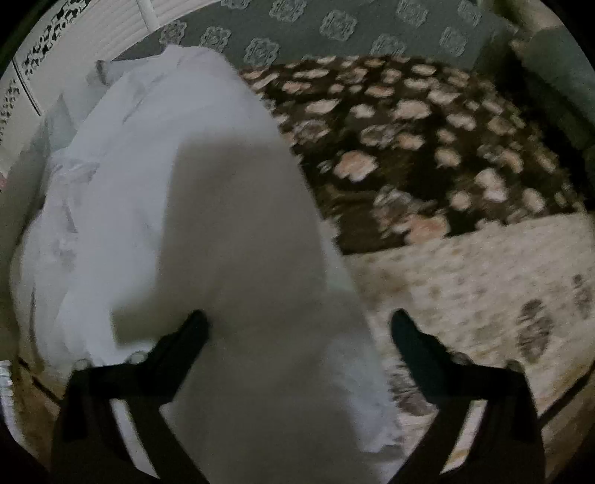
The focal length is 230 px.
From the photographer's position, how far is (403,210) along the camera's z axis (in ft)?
0.532

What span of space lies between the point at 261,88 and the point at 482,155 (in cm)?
34.0

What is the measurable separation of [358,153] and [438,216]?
9.7 cm

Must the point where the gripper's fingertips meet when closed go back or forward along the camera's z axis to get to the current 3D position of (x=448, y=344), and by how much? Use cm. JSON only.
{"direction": "back", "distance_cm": 2.1}

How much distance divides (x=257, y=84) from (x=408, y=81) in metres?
0.257

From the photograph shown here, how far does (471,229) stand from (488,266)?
0.033m

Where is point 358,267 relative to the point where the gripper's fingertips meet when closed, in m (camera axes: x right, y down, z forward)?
(0.039, -0.023, 0.016)

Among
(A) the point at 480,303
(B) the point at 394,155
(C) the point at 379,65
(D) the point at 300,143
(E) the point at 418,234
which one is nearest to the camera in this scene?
(A) the point at 480,303

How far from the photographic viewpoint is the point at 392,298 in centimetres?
13.1

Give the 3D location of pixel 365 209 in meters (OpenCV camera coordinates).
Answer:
(0.052, -0.028, 0.168)

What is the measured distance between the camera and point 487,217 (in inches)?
5.66

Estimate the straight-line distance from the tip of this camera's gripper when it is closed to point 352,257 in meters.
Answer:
0.050

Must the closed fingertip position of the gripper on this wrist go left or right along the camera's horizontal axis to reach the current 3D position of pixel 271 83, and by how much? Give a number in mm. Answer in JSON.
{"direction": "left", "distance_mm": 44}

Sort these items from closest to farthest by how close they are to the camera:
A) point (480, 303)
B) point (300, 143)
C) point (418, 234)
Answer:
point (480, 303) < point (418, 234) < point (300, 143)

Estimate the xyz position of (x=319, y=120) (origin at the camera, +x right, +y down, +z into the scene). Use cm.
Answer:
(2.7, -15.0, 24.3)

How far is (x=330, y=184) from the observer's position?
186 millimetres

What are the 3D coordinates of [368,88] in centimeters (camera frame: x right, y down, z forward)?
(10.6, -23.5, 27.0)

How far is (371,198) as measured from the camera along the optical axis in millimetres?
173

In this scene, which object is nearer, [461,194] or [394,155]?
[461,194]

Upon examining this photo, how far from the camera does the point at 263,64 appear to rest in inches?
14.91

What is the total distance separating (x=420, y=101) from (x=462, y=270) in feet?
0.830

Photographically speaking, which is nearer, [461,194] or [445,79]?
[461,194]

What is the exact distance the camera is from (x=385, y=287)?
136mm

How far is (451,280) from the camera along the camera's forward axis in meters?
0.128

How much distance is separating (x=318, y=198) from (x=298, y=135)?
0.101 metres

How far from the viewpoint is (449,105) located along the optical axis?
230 millimetres

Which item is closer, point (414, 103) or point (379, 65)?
point (414, 103)
